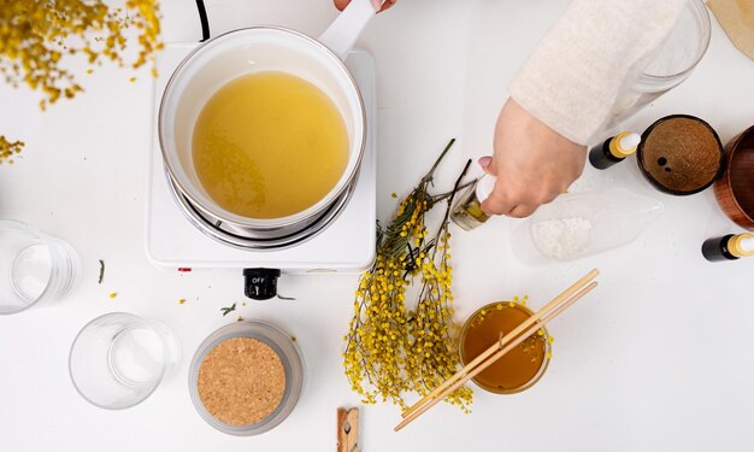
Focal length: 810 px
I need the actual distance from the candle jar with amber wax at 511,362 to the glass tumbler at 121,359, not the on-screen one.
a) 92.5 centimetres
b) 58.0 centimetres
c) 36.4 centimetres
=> c
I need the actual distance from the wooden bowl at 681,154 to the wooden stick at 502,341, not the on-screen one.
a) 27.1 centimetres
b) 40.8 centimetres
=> a
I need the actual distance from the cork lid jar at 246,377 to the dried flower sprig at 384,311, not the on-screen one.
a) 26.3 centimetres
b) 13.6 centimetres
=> b
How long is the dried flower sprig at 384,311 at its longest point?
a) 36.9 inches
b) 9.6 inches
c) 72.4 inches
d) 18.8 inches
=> b
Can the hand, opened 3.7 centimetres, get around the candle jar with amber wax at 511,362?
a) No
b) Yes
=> a
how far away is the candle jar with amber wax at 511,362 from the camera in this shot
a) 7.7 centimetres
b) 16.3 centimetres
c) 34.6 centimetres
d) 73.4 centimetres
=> d
